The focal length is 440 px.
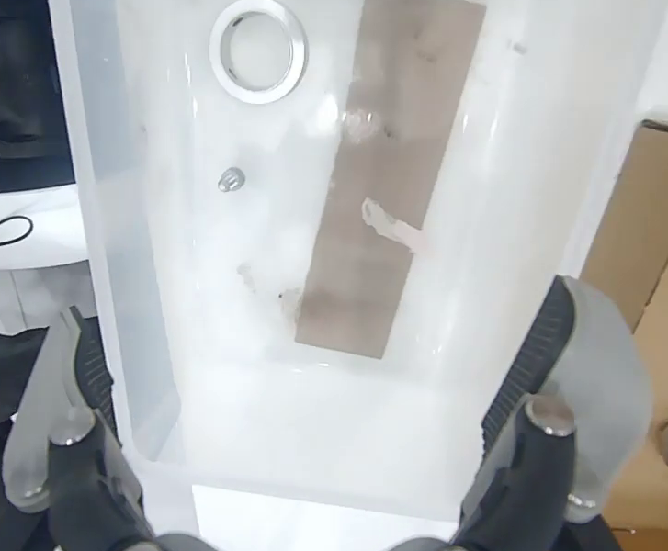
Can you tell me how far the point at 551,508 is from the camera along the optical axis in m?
0.072

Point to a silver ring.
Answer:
(258, 52)

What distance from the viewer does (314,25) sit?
0.731 feet

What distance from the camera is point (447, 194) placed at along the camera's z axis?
0.261 metres

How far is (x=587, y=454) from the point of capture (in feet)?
0.276

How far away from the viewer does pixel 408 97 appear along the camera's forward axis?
9.39 inches

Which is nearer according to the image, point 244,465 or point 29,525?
point 29,525

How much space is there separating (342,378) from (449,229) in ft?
0.426

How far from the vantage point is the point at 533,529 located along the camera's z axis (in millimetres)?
69

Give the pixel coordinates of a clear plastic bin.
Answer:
(102, 140)

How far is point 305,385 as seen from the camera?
1.061ft

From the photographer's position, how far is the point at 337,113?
0.242 metres

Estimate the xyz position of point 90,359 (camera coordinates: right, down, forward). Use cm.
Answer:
(-5.8, 2.0, 10.0)

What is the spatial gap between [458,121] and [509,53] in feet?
0.127

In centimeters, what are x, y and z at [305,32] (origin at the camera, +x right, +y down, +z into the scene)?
(-1.2, -12.4, 22.4)

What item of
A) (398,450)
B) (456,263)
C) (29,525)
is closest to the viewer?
(29,525)

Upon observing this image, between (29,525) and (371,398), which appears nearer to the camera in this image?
(29,525)

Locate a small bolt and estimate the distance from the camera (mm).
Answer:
(229, 178), 249 mm

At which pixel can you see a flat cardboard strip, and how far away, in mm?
(418, 57), 230 mm

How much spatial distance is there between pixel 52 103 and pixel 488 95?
618 millimetres

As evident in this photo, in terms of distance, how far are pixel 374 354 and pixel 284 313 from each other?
0.228 feet
